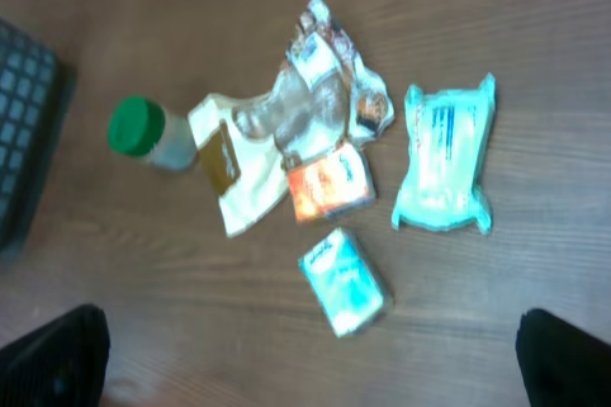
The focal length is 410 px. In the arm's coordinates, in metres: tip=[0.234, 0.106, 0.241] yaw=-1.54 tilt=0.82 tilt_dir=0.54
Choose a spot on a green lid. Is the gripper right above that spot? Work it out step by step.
Green lid: pixel (138, 117)
Spot straight below the gripper: (475, 301)
Offset right in the image ~ -0.314 m
Offset up in the image ~ 0.183 m
Image right, in the arm's axes = (cos(yaw), sin(yaw)) = (cos(-1.54), sin(-1.54)) = (0.031, -1.000)
Image up, in the arm's axes = (-sin(yaw), cos(yaw)) = (1.000, 0.031)
Move = offset right * image right + offset up * image up = -0.314 * (0.031, -1.000) + 0.183 * (1.000, 0.031) = (0.173, 0.320) m
Target = tip + move = (0.234, 0.106) + (0.173, 0.320) = (0.407, 0.426) m
Distance to move = sqrt(0.173**2 + 0.320**2) = 0.364 m
Lined up (within 0.02 m)? 0.364 >= 0.02, so no
